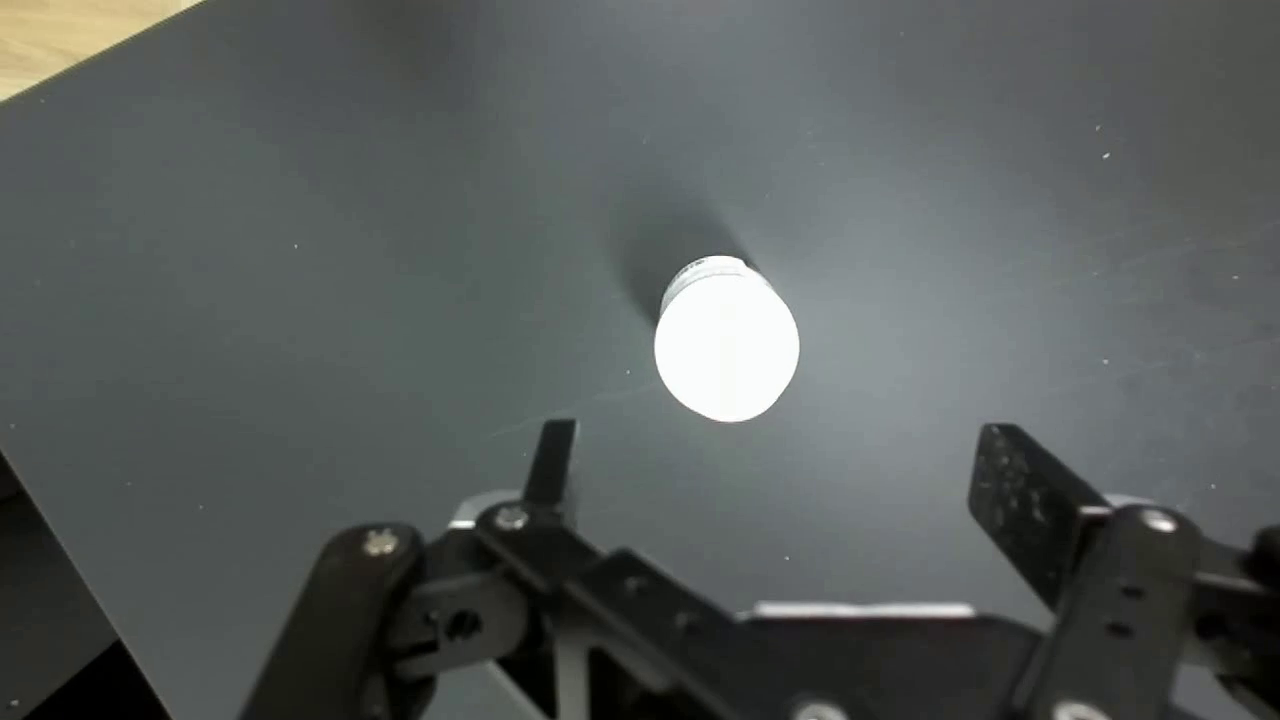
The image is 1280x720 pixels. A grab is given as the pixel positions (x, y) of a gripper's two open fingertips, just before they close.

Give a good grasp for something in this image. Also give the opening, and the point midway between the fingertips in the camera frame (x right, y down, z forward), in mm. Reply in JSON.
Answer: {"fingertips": [[632, 358], [817, 314]], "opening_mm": 78, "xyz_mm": [33, -11, 302]}

